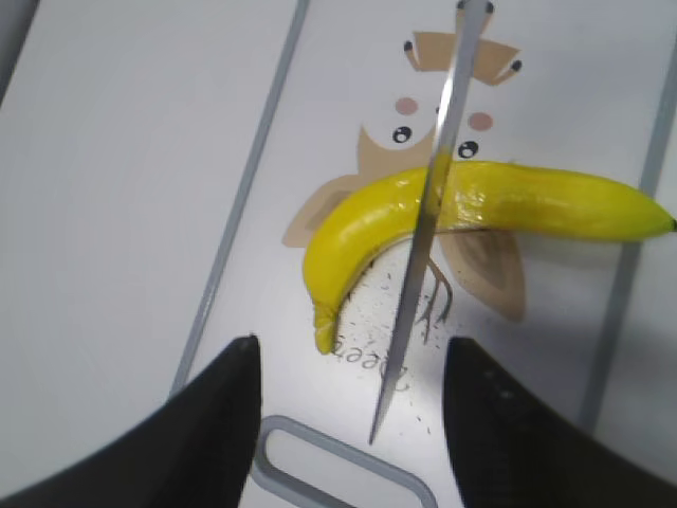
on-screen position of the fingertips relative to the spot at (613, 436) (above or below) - above
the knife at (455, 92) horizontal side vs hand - right
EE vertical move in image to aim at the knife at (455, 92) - up
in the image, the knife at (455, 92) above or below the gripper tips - above
